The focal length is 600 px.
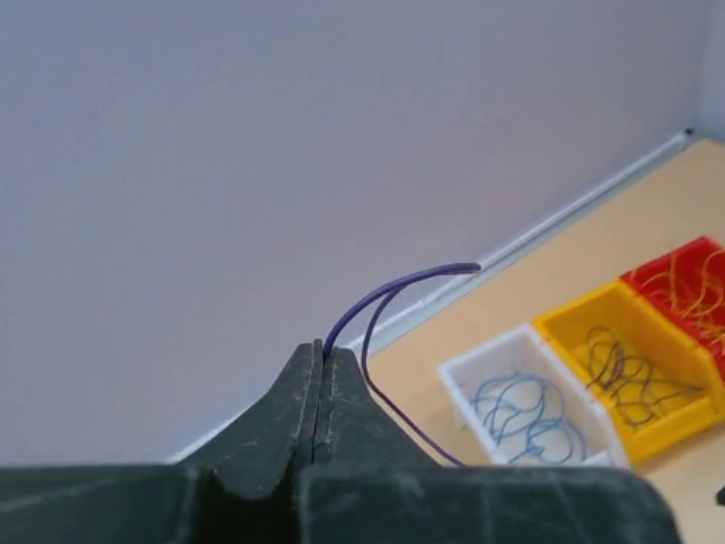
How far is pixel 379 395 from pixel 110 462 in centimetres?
34.8

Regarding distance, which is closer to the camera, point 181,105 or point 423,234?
point 181,105

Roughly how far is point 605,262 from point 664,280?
0.124 meters

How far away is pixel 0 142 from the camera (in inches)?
18.90

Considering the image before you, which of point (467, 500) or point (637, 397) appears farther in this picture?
point (637, 397)

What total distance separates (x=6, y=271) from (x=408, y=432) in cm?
46.0

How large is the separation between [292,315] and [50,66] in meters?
0.392

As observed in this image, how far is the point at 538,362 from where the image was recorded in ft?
2.198

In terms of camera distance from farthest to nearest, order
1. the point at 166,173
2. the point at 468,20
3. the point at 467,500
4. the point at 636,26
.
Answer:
the point at 636,26 → the point at 468,20 → the point at 166,173 → the point at 467,500

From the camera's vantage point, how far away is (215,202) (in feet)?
2.010

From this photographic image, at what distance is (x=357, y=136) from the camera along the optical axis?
662 millimetres

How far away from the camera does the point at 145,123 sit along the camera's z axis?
0.533 meters

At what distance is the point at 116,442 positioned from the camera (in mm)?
716

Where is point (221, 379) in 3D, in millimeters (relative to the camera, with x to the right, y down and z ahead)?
(-180, 136, 749)

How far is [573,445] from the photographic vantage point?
643 mm

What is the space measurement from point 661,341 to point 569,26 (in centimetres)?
39.2

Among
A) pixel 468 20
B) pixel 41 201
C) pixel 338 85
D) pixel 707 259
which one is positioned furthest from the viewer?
pixel 707 259

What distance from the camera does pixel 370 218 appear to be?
73.4cm

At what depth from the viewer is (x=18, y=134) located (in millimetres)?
484

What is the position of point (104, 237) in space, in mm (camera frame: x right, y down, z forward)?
(-250, -33, 570)

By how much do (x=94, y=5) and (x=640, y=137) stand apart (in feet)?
2.594

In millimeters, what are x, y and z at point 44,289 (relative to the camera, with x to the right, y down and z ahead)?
(-308, 17, 566)
